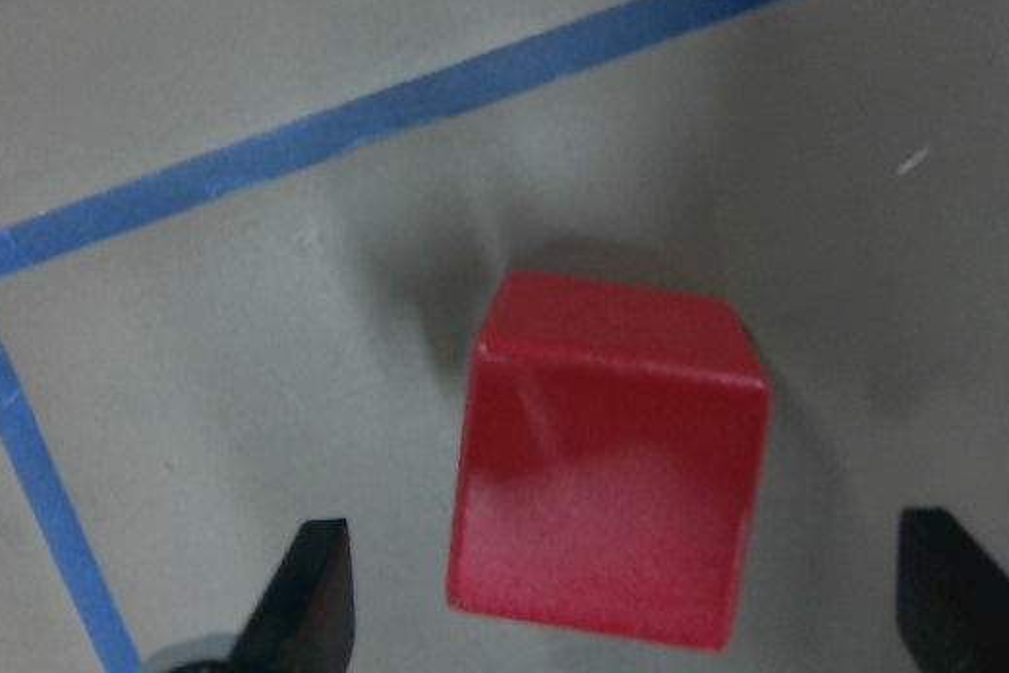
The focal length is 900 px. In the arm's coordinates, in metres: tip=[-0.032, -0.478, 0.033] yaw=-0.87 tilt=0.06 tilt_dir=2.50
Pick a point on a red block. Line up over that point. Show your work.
Red block: at (617, 403)
Where the gripper would land: (617, 533)
Error right in the picture ≈ 0.000 m
Error up in the picture ≈ 0.028 m
Picture right, in the arm's axes = (cos(yaw), sin(yaw)) = (cos(-0.87), sin(-0.87)) = (0.645, -0.764)
Picture up, in the arm's axes = (-sin(yaw), cos(yaw)) = (0.764, 0.645)
Move = error right × picture right + error up × picture up = 0.000 × (0.645, -0.764) + 0.028 × (0.764, 0.645) = (0.021, 0.018) m
New position = tip + move = (-0.032, -0.478) + (0.021, 0.018) = (-0.011, -0.460) m
Length of the move = √(0.021² + 0.018²) = 0.028 m
Lined up already (within 0.02 m)? 0.028 ≥ 0.02, so no
